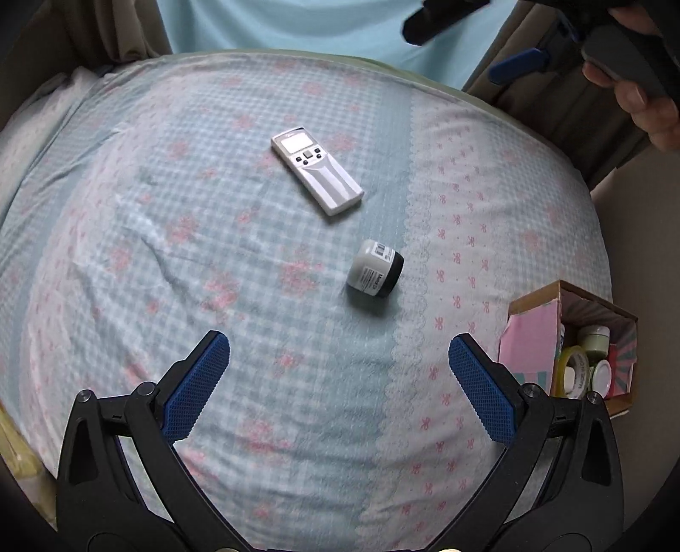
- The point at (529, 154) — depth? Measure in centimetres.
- 46.2 centimetres.
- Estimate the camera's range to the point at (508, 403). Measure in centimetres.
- 6.1 centimetres.
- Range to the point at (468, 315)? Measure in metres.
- 0.299 metres.
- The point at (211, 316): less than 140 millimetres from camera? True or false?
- False.
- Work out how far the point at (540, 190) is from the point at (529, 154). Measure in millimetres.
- 114 millimetres.
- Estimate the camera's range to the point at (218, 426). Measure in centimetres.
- 21.1 centimetres.
